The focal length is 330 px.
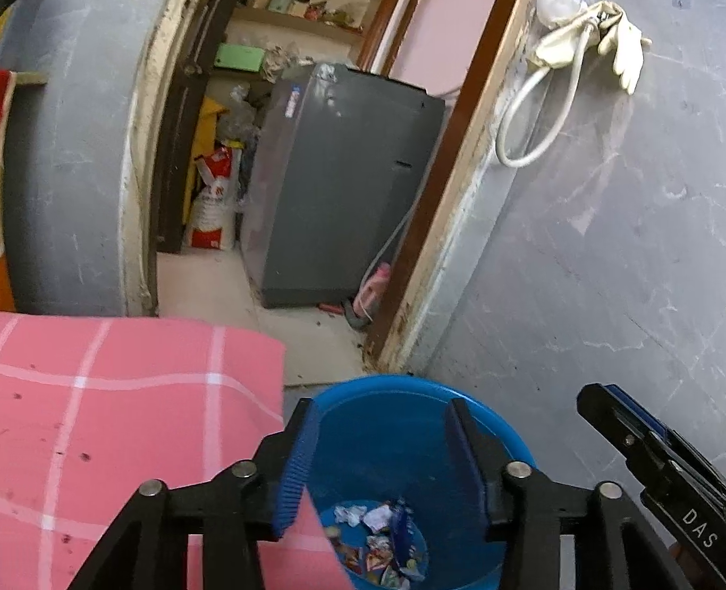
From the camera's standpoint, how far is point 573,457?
0.531 meters

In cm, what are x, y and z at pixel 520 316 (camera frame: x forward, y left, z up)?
(72.1, -37.7, -4.7)

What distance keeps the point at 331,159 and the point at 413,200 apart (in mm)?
355

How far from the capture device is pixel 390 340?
38.28 inches

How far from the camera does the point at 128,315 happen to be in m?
0.581

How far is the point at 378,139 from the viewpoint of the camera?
3.205ft

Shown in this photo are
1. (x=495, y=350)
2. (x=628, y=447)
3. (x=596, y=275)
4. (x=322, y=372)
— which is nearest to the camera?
(x=628, y=447)

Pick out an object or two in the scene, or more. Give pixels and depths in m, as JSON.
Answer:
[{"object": "pink checked counter", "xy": [110, 390], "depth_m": 0.161}]

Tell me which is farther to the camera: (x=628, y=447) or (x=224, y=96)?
(x=224, y=96)

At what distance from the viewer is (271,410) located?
210 millimetres

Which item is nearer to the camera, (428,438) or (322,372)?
(428,438)

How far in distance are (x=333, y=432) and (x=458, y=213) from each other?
0.617 metres

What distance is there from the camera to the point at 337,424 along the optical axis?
353 millimetres

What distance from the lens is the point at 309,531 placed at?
13.5 cm

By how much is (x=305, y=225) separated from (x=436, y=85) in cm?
78.3

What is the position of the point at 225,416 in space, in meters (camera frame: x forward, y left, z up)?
(0.168, 0.081, -0.069)

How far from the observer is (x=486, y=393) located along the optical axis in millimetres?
796

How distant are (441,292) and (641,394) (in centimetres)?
58.6
